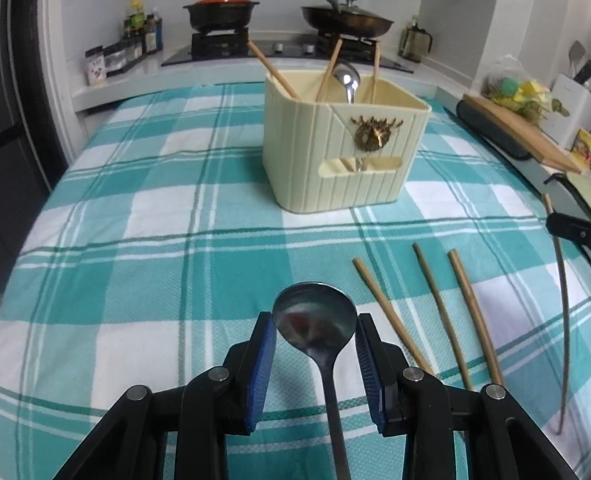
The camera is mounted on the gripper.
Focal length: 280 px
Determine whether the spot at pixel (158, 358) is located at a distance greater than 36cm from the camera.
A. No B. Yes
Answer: A
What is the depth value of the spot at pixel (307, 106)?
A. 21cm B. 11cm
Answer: A
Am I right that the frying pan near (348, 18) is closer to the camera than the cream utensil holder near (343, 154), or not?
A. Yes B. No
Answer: B
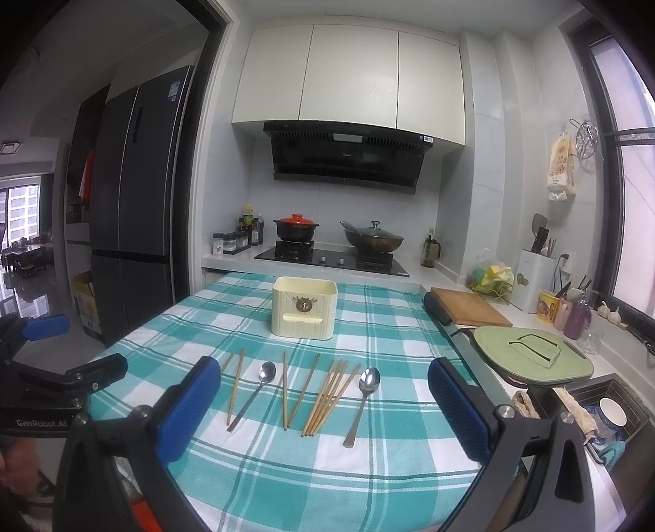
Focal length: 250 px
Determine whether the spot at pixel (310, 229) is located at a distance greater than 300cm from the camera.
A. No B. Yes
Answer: A
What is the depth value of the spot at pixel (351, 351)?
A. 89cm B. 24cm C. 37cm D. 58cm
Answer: D
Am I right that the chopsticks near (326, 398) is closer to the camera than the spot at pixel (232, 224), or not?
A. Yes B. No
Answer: A
